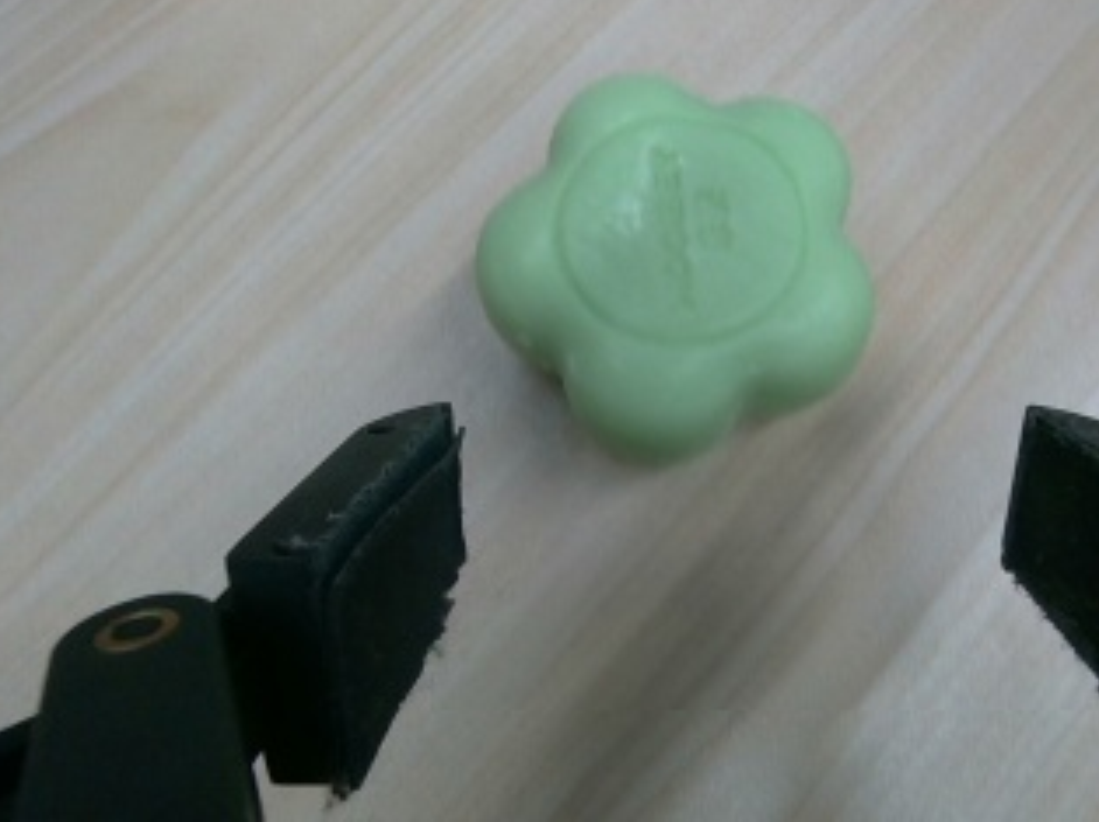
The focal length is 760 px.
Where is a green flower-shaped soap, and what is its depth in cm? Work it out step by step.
Location: (677, 278)
Edges: (499, 331), (850, 179)
Size in the image = √((850 − 499)² + (331 − 179)²) = 382 px
Actual size ≈ 6.2 cm
Distance from the camera = focal length × actual size / size in the image = 760 × 6.2 / 382 = 12.3 cm
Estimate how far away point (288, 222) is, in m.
0.155
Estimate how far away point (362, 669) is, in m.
0.069
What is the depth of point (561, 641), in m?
0.136
